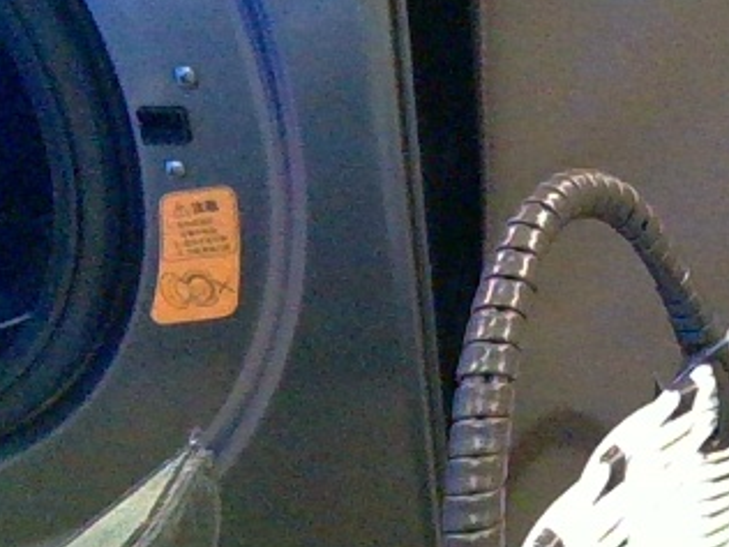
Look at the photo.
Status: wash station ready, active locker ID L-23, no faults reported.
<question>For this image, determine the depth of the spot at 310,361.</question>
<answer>39.5 centimeters</answer>
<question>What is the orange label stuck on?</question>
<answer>The grey front panel of the machine, beside the round opening.</answer>
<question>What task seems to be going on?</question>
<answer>A robot or gripper seems to be working at the open front of a washing machine, perhaps to load or unload it.</answer>
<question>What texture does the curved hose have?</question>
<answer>It is ribbed, with segmented rings along its length.</answer>
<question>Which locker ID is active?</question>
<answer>L-23</answer>
